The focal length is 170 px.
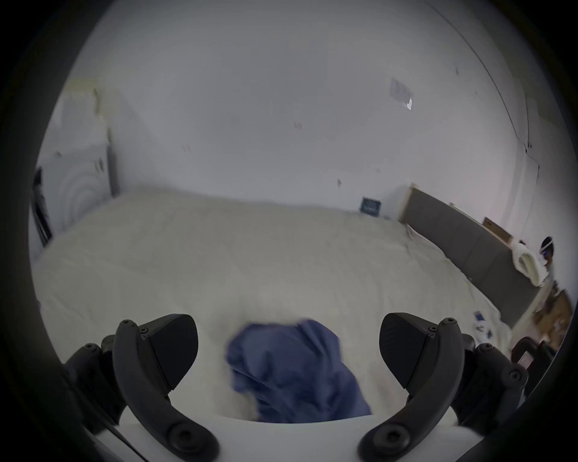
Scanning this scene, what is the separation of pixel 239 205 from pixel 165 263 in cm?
52.7

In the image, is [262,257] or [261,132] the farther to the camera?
[261,132]

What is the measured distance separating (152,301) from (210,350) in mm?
184

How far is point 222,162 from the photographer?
0.910 meters

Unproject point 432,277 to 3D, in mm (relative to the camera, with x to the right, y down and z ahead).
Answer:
(642, 207, 574)

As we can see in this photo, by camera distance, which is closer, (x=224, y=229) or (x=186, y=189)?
(x=224, y=229)

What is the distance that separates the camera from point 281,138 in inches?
35.09

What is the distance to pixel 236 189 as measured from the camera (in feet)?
3.293

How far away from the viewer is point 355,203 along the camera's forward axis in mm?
1160

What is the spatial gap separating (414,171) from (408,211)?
354mm

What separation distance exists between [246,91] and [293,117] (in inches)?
12.26

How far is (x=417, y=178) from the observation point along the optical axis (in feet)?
3.636

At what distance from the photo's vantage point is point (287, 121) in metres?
0.845

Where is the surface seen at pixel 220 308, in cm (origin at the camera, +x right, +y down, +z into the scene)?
(-15.6, 17.5, 34.2)

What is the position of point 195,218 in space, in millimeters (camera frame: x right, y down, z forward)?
(-399, -55, 657)

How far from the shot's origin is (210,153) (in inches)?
34.29

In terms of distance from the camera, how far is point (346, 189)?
1.100m

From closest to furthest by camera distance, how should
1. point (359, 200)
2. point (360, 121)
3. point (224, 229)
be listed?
point (224, 229) < point (360, 121) < point (359, 200)

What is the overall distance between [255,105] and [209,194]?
603mm

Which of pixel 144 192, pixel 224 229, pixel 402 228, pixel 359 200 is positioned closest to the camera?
pixel 224 229

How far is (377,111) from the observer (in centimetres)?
83.8

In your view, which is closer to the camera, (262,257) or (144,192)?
(262,257)

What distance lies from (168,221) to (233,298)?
46.2cm
